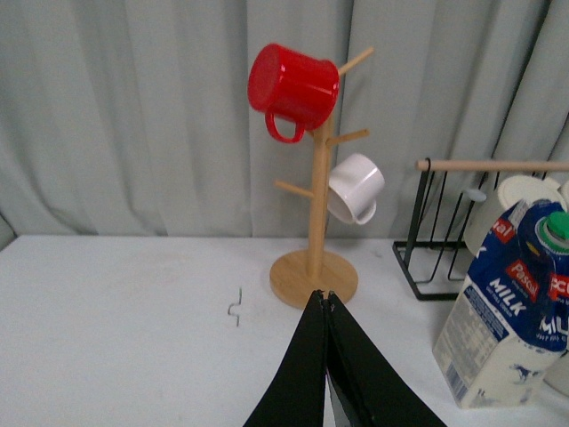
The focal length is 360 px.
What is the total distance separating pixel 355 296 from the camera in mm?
499

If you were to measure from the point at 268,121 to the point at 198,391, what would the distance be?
290mm

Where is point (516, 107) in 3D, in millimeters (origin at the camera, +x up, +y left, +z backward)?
(151, -314, -477)

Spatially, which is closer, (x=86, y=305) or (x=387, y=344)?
(x=387, y=344)

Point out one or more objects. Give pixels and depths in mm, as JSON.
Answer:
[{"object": "milk", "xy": [507, 319], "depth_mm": 311}]

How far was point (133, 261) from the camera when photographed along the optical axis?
56.3cm

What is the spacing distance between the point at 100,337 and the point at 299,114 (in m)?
0.356

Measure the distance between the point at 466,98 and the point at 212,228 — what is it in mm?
427

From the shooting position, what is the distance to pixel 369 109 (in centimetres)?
47.0

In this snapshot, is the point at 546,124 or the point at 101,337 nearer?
the point at 101,337

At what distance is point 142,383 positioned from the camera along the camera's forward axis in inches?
14.89

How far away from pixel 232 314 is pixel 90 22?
0.398 m

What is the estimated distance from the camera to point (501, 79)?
0.452m

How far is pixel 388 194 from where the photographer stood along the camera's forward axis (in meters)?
0.557

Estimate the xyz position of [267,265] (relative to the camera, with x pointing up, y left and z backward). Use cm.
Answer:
(-7.3, 2.7, -55.7)

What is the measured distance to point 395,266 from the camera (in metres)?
0.559

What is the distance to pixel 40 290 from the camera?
503 mm

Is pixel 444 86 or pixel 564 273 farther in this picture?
pixel 444 86
